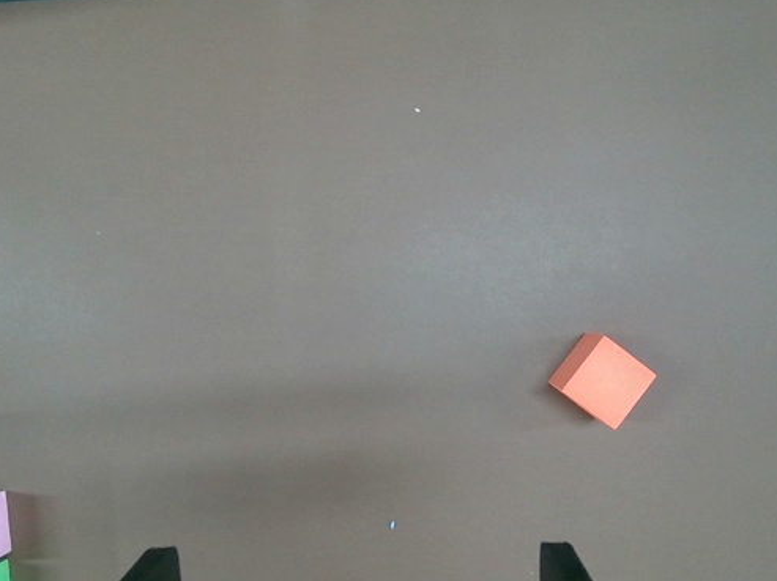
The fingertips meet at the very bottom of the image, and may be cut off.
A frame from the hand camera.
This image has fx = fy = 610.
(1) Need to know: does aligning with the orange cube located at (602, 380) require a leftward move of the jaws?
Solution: nope
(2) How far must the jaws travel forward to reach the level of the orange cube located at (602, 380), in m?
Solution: Still 0.368 metres.
